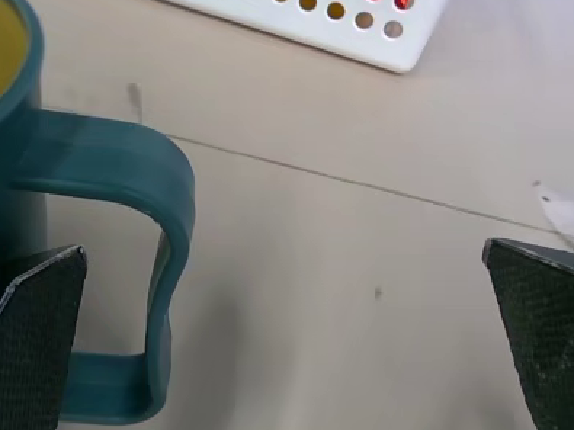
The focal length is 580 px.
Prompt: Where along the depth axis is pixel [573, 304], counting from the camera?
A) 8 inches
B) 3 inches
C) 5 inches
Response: B

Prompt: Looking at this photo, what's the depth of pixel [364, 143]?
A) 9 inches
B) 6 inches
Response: A

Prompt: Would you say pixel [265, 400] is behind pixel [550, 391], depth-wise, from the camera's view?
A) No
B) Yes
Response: B

